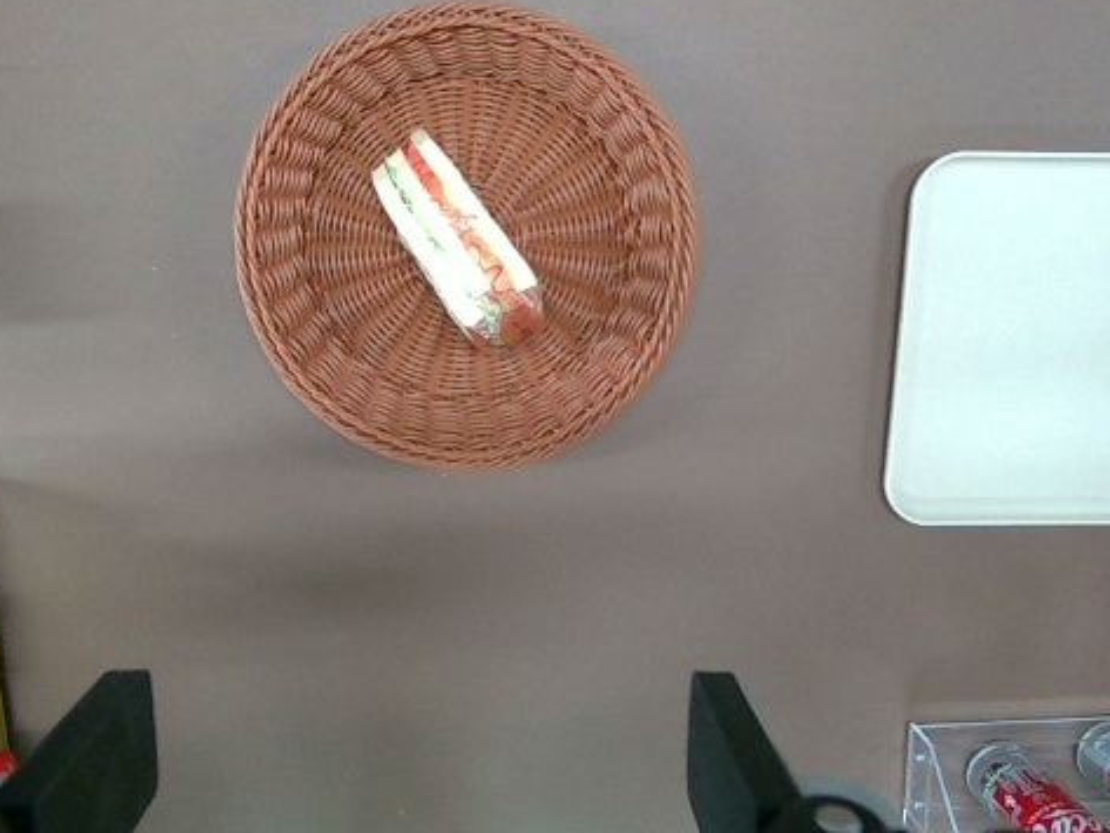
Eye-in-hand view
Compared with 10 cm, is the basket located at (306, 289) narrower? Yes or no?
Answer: No
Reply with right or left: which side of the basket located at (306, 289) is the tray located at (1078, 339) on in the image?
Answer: Right
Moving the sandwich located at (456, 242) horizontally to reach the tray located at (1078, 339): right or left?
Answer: Right
